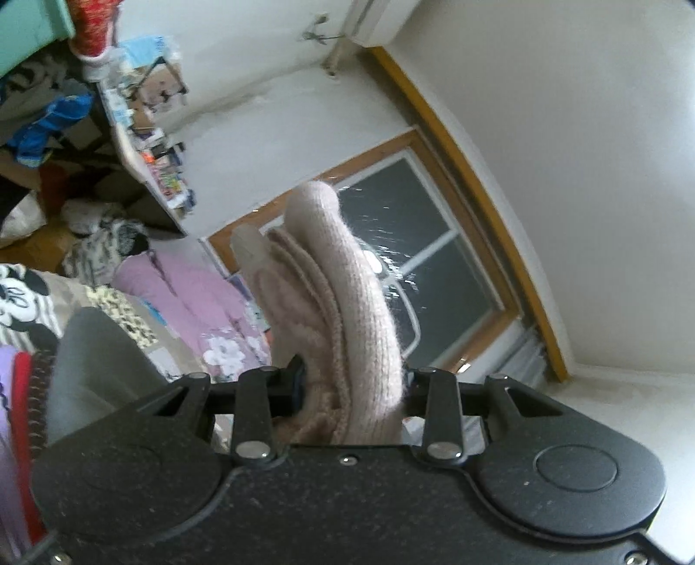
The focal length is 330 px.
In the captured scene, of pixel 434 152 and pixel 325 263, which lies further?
pixel 434 152

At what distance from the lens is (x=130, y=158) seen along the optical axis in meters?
0.68

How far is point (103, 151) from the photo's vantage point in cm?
113.3

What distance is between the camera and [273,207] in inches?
68.32

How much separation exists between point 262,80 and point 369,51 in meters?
0.85

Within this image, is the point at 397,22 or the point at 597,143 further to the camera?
the point at 397,22

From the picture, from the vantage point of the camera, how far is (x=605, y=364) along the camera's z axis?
186.3 cm

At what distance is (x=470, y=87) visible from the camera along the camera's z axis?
1.64m

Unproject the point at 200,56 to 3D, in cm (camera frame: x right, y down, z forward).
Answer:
(-71.3, -106.8, 114.5)

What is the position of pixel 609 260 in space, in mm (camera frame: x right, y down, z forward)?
(1577, -122, 1495)

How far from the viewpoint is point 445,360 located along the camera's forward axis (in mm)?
2063

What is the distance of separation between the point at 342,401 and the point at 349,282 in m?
0.04

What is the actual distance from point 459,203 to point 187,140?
182.1 centimetres

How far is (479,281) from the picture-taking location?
7.224 ft

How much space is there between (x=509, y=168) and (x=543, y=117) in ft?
1.50

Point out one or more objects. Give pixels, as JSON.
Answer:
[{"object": "dark window", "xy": [416, 261]}]

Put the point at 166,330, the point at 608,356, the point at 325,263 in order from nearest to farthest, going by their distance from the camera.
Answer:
the point at 325,263 < the point at 166,330 < the point at 608,356

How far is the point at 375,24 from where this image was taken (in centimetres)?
142.4
